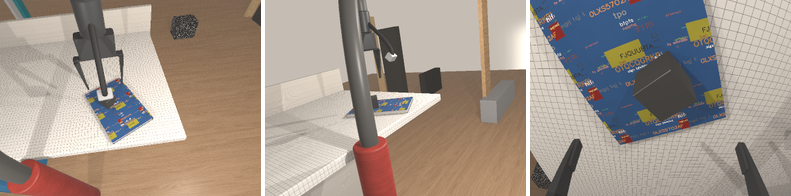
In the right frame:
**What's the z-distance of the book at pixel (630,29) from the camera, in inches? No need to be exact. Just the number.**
7

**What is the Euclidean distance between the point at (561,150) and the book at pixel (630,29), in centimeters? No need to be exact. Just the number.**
26

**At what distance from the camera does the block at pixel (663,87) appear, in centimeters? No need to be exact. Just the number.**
17

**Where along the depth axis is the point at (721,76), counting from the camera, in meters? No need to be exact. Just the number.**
0.22

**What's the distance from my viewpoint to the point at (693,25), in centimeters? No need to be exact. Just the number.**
17

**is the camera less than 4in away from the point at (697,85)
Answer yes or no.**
No.

